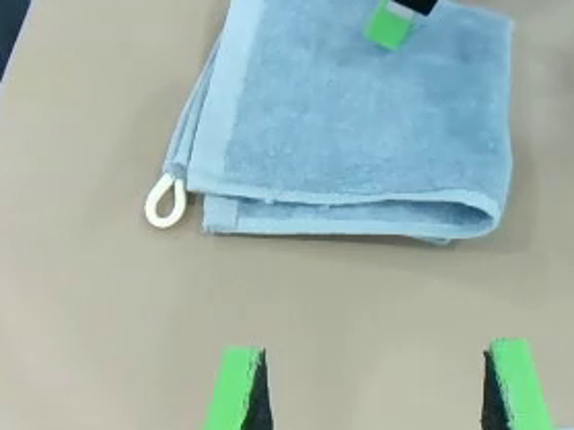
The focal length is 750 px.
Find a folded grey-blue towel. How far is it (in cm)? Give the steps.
Position in the image: (359, 112)
Endpoints: (190, 97), (509, 110)
Apparent size = sqrt((509 - 190)^2 + (110 - 97)^2) = 319 px
Physical size ≈ 19.7 cm
Depth = focal length * physical size / apparent size = 750 * 19.7 / 319 = 46.3 cm
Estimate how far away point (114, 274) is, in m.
0.383
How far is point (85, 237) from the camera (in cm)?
39.1
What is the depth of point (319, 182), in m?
0.423
